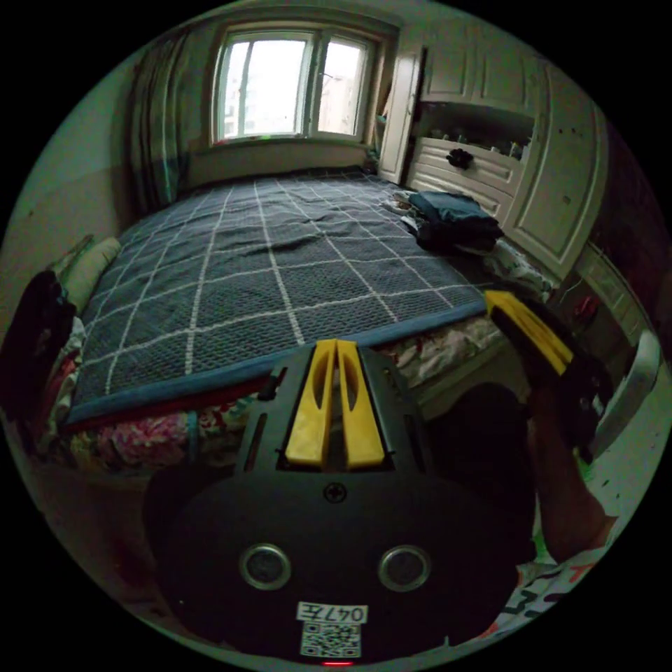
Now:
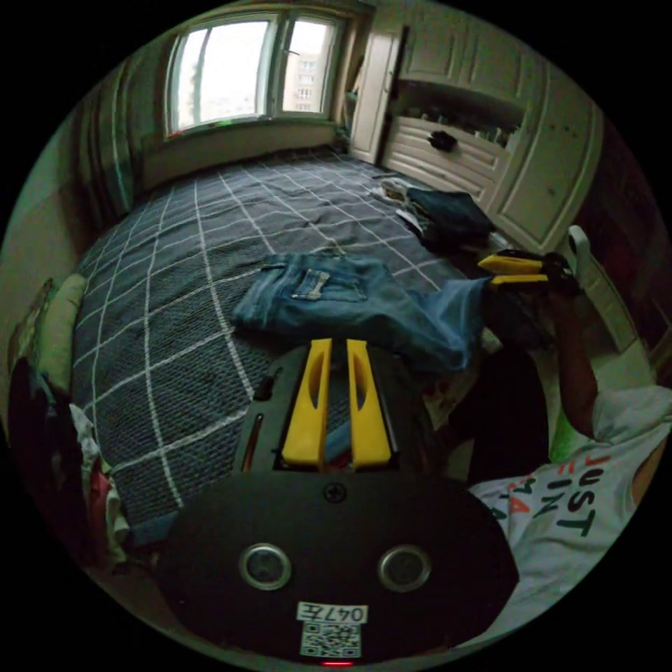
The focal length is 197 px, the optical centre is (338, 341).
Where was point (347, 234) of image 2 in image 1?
[340, 230]
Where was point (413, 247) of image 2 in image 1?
[406, 244]
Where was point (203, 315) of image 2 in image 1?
[192, 272]
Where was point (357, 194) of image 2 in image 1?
[369, 205]
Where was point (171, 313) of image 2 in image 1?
[172, 269]
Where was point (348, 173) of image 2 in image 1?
[370, 190]
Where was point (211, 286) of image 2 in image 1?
[207, 254]
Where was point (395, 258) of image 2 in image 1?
[380, 250]
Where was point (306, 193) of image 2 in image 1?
[321, 201]
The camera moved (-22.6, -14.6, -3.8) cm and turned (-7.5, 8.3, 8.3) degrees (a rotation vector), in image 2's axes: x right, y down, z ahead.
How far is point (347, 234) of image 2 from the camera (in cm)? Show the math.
Match in image 1: (340, 230)
Lens distortion: too large to triangulate
Depth ≈ 78.7 cm
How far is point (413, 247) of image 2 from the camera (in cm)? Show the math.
Match in image 1: (406, 244)
Lens distortion: too large to triangulate
Depth ≈ 82.5 cm
